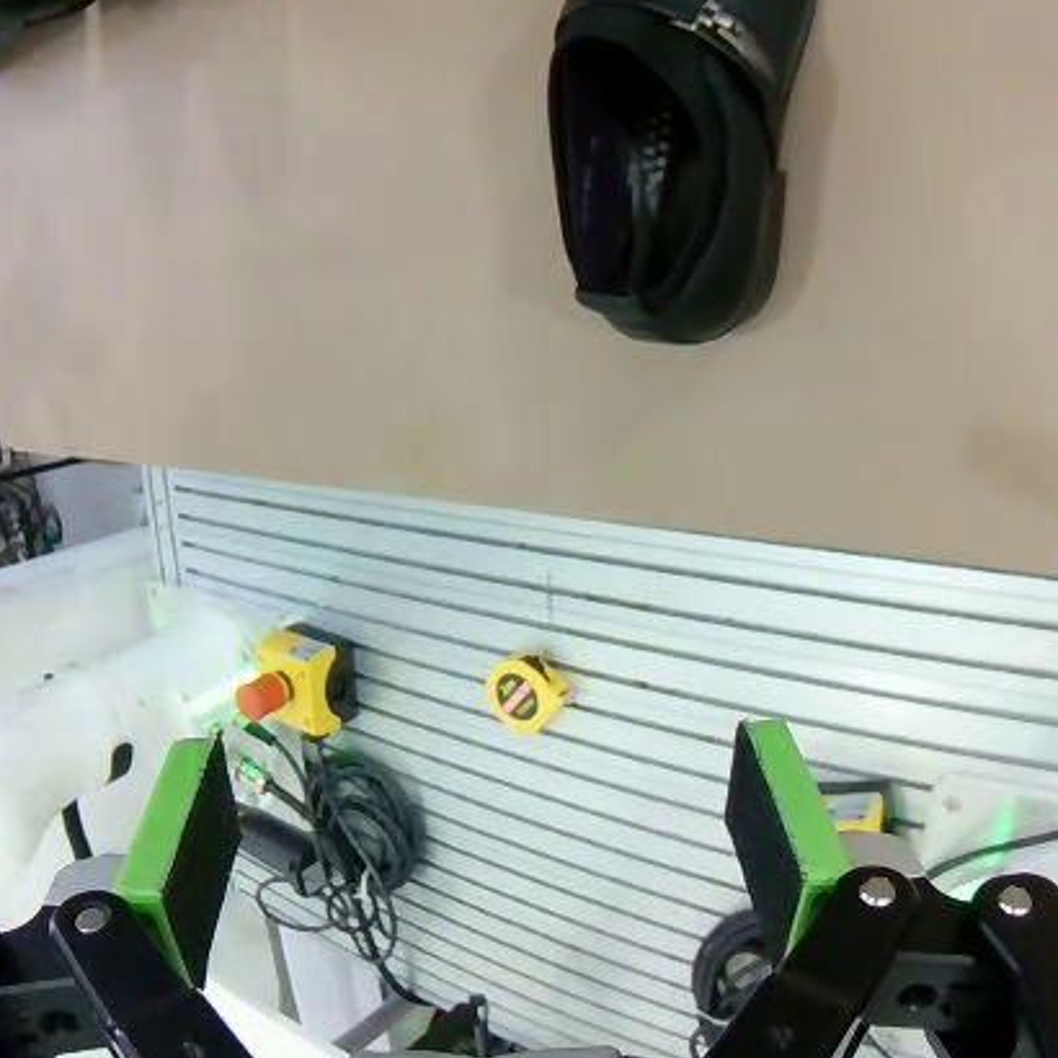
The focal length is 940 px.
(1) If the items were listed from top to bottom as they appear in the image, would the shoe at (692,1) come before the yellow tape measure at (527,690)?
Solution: yes
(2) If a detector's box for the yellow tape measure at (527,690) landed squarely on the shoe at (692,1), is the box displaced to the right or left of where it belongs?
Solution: right
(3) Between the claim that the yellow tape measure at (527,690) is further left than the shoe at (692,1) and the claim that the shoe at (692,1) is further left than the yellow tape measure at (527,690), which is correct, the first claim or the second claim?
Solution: the first claim
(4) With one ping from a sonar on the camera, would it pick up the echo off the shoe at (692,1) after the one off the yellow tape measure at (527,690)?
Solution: no
